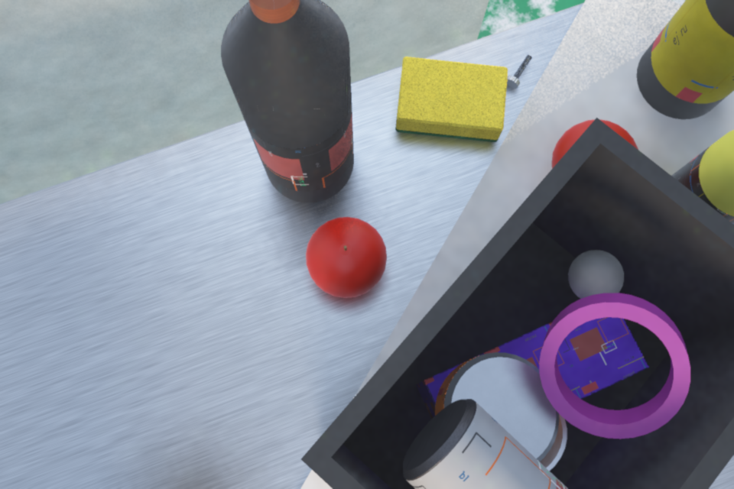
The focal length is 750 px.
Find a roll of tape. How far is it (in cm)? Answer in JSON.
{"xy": [608, 419], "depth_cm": 52.0}
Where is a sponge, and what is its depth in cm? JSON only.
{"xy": [452, 99], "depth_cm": 72.0}
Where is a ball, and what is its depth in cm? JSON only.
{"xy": [595, 273], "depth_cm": 58.6}
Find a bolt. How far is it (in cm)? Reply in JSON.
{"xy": [514, 79], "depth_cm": 74.6}
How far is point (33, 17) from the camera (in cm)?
86.3
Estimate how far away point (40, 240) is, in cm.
72.3
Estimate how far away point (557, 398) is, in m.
0.520
